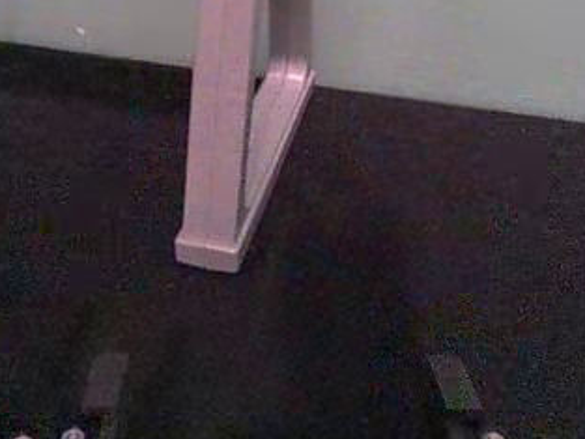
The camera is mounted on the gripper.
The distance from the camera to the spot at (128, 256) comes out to 29.3 centimetres.
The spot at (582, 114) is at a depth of 40.9 centimetres.
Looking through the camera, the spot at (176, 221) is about 31.2 centimetres away.
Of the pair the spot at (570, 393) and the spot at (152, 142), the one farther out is the spot at (152, 142).
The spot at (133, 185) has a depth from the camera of 33.0 centimetres.
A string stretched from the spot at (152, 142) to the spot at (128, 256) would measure 8.6 centimetres.
